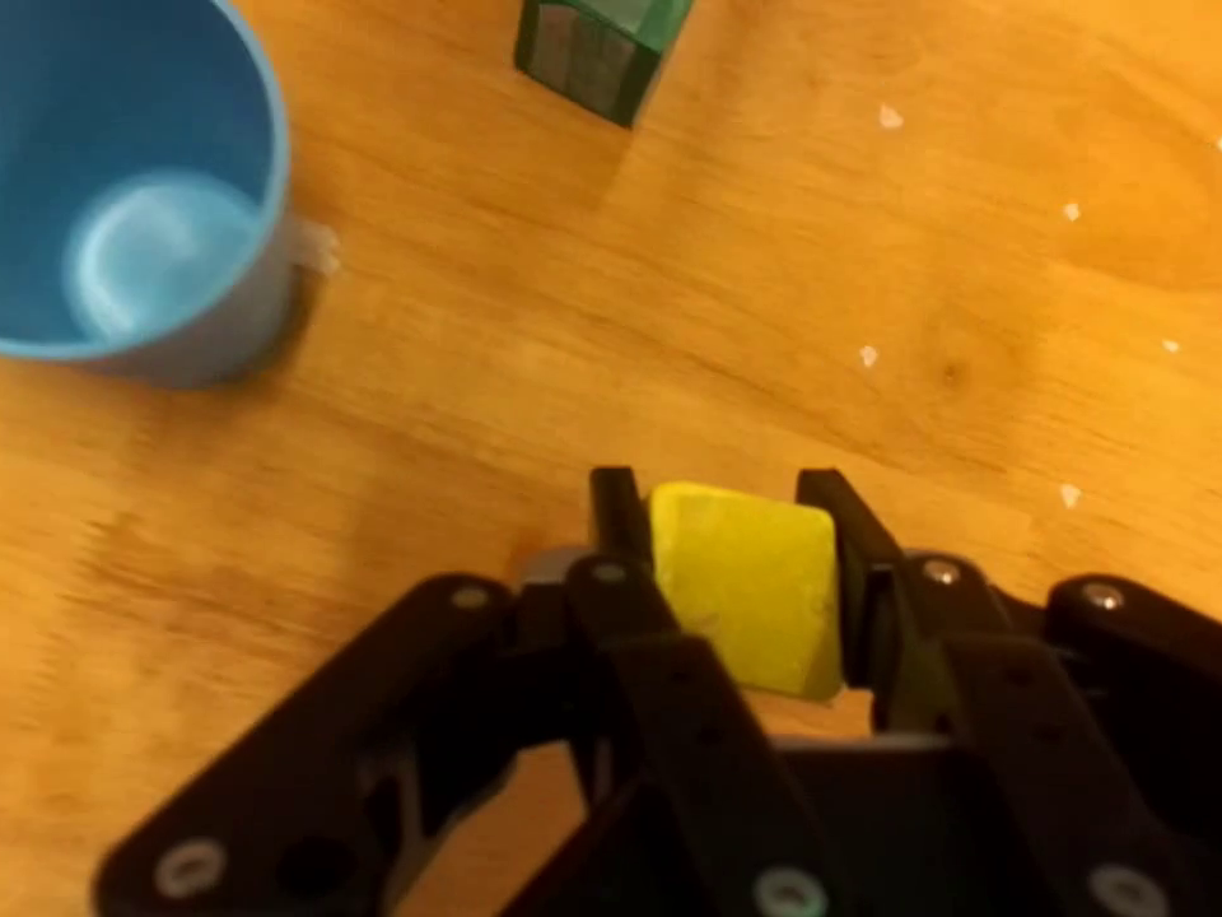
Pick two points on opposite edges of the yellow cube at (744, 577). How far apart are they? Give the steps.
True size: about 3.0 cm
Opposite edges: (740, 492), (751, 687)
Size in the image = sqrt((751 - 740)^2 + (687 - 492)^2) = 195 px
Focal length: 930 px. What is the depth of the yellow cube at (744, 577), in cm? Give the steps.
Distance from the camera = focal length * true size / size in the image = 930 * 3.0 / 195 = 14.3 cm
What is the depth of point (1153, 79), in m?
0.299
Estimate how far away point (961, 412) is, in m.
0.276
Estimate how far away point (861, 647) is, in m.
0.140
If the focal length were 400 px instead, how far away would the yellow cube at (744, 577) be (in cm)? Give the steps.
Distance from the camera = focal length * true size / size in the image = 400 * 3.0 / 195 = 6.2 cm
